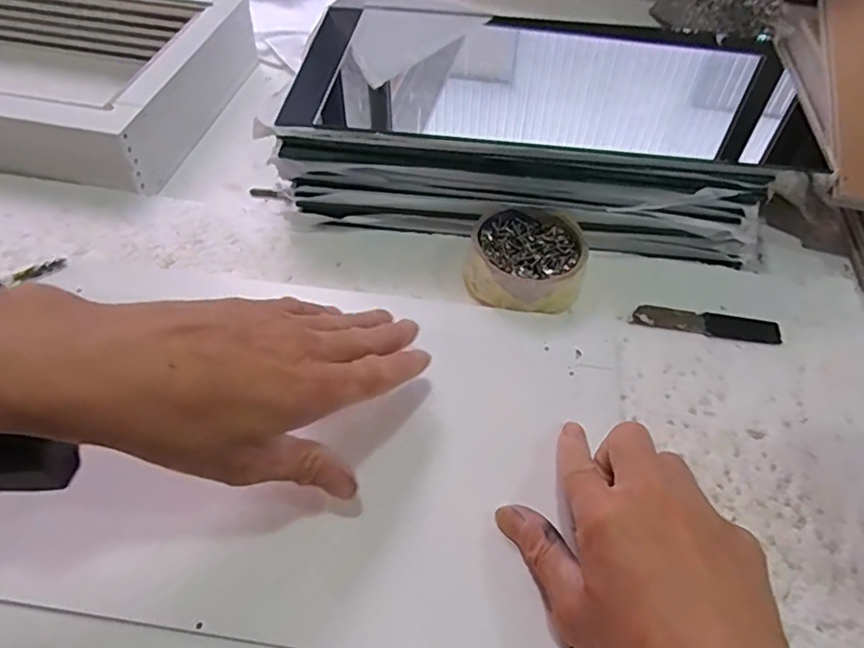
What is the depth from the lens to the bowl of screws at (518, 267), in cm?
43.4
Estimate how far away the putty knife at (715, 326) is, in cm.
42.3
